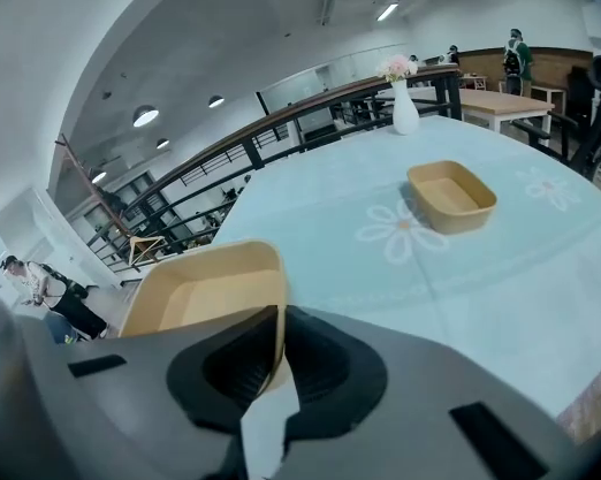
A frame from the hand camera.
whats closer to the camera the white vase at (403,108) or point (256,78)
white vase at (403,108)
Depth check: is point (322,227) in front of point (379,178) from the camera's point of view? True or false?
true
Estimate how far from the lens point (311,121) is. I need it in millimeters.
5477
